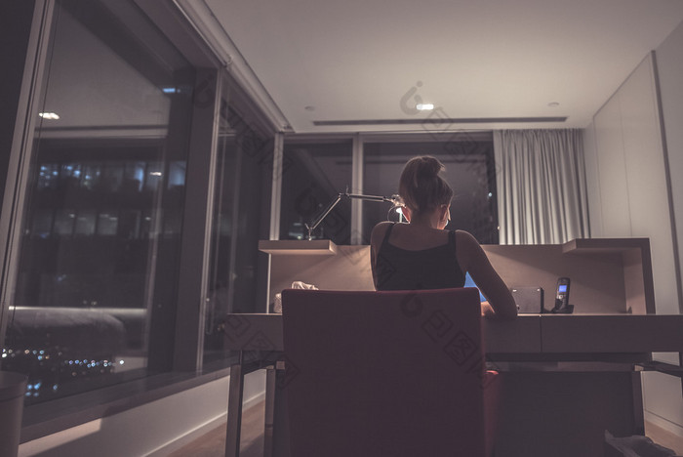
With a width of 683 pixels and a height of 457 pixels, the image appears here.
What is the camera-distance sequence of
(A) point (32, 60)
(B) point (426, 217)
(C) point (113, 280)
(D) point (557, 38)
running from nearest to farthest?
1. (B) point (426, 217)
2. (A) point (32, 60)
3. (C) point (113, 280)
4. (D) point (557, 38)

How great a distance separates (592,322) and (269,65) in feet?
9.55

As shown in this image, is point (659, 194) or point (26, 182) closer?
point (26, 182)

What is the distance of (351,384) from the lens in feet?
3.29

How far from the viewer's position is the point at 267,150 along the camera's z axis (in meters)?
4.76

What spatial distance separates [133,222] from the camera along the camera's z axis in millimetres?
2545

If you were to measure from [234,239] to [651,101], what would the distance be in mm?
3267

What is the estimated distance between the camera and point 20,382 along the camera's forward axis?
1125 mm

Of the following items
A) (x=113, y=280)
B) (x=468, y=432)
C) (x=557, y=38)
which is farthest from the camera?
(x=557, y=38)

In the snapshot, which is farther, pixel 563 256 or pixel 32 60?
pixel 563 256

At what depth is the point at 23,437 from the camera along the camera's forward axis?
149 centimetres

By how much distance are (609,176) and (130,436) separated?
3934 millimetres

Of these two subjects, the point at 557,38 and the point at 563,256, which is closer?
the point at 563,256

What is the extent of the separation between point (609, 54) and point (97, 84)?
324 centimetres

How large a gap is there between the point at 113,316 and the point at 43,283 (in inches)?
20.5

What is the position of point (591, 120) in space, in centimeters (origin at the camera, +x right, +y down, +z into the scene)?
(230, -99, 427)

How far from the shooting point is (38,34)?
5.67 feet

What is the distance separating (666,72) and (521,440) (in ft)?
8.78

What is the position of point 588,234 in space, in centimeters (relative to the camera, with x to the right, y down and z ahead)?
(231, 6, 436)

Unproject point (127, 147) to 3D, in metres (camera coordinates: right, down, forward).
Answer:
(-1.14, -0.43, 2.47)

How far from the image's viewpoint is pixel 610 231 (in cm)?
395

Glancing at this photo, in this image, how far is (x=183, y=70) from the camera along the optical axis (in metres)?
3.22

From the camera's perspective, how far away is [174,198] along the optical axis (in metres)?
3.04
